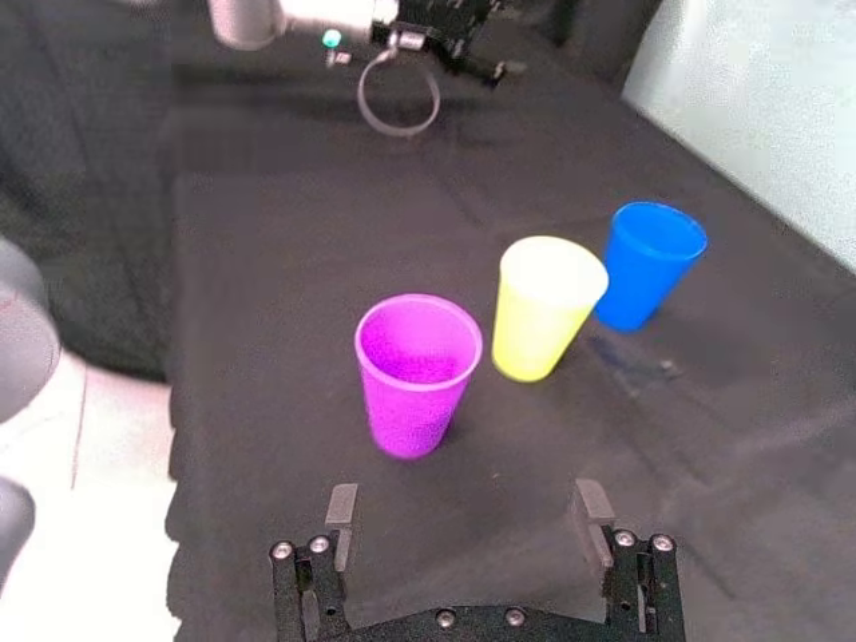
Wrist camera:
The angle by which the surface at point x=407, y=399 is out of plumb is 9 degrees.
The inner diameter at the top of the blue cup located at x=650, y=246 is 6.2 cm.
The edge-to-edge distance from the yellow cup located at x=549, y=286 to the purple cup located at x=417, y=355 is 4.0 cm.
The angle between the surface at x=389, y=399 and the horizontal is 81 degrees.
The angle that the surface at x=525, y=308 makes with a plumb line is 9 degrees.
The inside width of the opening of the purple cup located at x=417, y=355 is 6.0 cm.
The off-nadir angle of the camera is 45 degrees.
